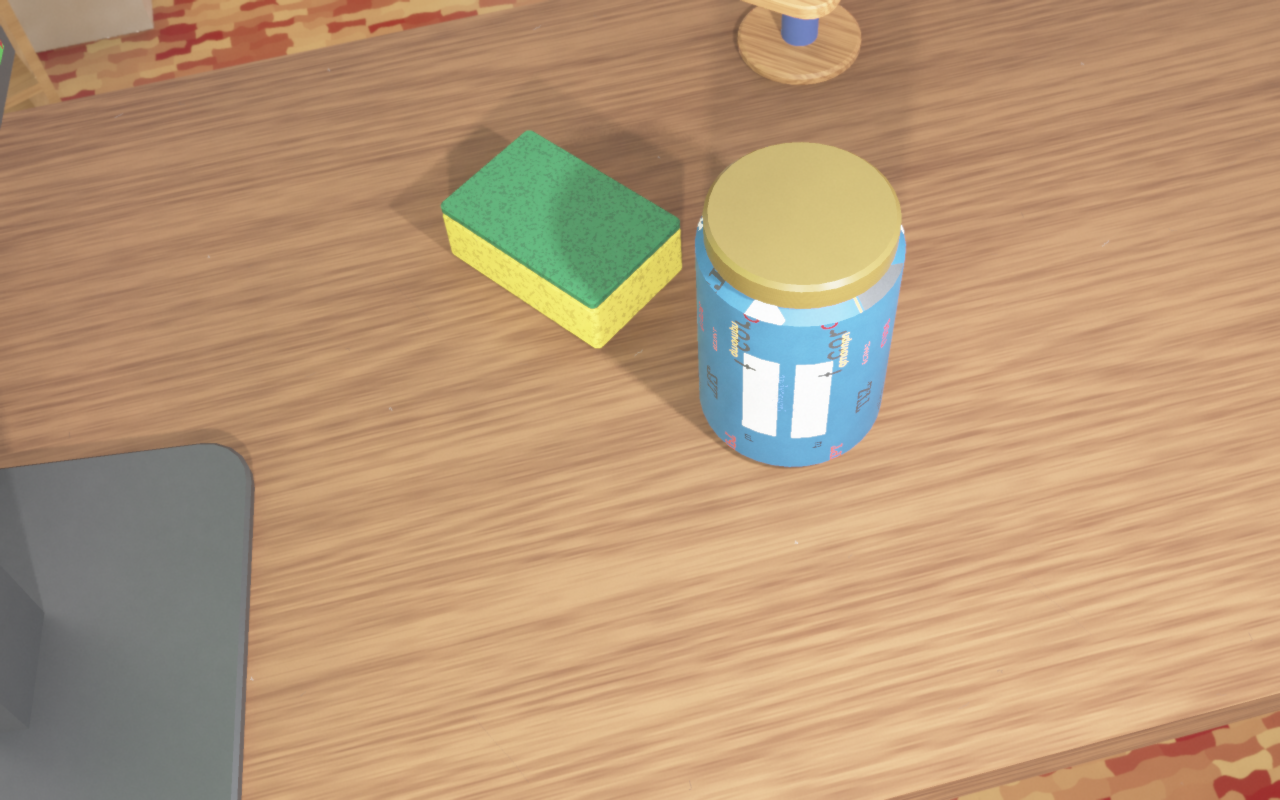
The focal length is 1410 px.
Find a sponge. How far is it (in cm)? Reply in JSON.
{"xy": [563, 237], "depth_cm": 70.4}
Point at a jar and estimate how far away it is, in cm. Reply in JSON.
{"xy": [796, 301], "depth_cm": 56.3}
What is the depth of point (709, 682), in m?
0.61
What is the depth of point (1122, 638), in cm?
61.2
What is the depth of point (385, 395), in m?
0.70
